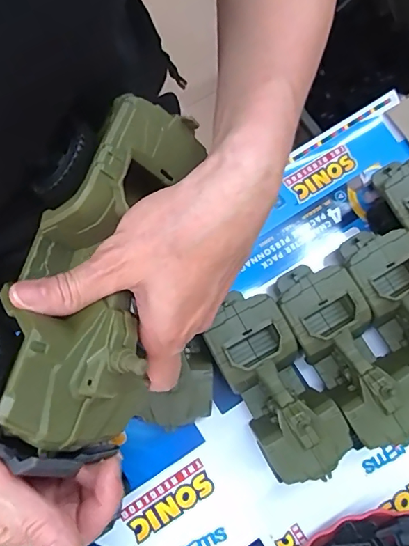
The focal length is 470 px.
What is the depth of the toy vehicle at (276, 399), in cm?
46.6
